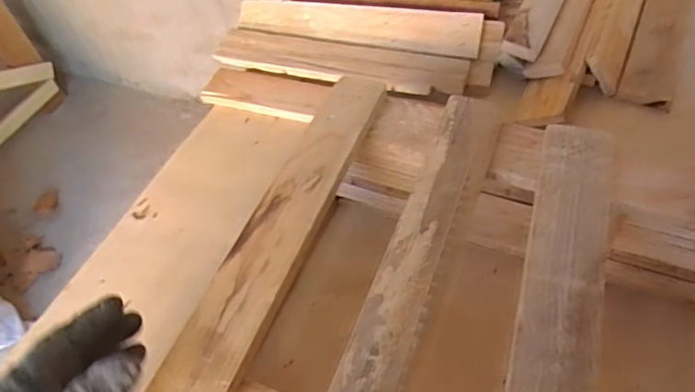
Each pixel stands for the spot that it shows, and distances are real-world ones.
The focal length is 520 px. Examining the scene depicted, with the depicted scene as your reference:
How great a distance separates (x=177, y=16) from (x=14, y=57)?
0.544m

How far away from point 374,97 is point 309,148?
0.084 m

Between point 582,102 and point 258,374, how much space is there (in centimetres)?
49.2

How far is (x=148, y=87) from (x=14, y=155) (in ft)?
1.430

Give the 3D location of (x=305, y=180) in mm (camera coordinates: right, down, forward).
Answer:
(-34, -12, 423)

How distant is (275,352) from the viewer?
468 millimetres

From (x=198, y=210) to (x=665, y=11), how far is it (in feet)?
2.188

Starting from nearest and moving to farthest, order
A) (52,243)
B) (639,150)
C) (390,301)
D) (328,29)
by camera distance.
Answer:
(390,301) → (639,150) → (328,29) → (52,243)

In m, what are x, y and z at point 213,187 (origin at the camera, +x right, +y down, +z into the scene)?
(-0.158, -0.010, 0.615)

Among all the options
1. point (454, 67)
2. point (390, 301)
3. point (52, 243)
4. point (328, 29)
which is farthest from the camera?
point (52, 243)

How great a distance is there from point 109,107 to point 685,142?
1.584 metres

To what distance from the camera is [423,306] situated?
347 millimetres

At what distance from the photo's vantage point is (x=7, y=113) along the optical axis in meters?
1.557

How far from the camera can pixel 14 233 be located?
4.502 ft

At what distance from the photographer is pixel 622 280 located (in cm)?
47.0

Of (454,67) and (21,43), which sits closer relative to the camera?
(454,67)

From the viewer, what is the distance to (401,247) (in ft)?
1.233

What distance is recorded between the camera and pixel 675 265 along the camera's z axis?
44.5cm

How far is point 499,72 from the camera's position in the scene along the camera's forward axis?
679 millimetres

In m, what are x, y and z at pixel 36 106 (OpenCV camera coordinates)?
(-0.973, -0.280, 1.626)

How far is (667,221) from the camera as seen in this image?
403mm

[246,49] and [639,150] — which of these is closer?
[639,150]

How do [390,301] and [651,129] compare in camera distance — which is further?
[651,129]
